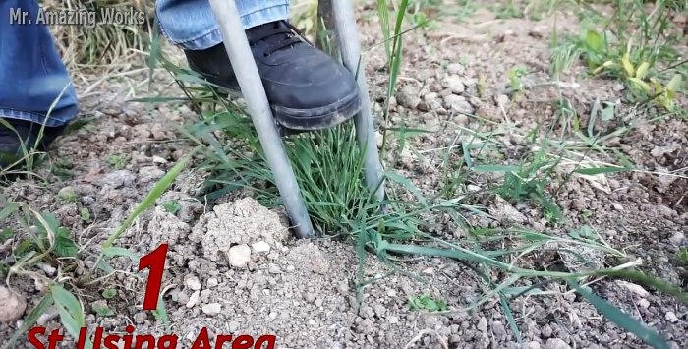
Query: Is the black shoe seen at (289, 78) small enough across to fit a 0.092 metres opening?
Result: no
